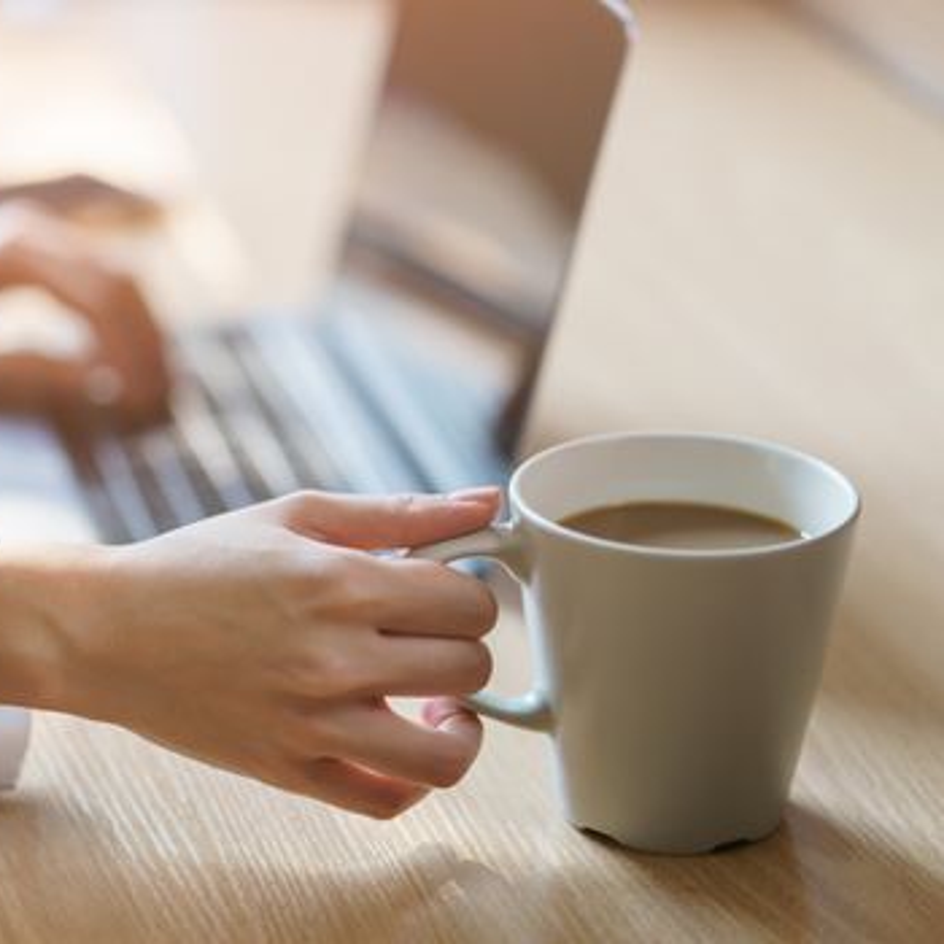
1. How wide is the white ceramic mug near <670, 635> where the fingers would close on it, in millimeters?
107 millimeters
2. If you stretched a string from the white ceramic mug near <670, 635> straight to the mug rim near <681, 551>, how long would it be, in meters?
0.022 meters
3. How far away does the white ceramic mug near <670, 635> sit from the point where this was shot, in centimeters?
87.9 centimeters
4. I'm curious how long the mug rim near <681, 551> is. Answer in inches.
3.6 inches
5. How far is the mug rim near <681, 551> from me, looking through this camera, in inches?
34.5 inches
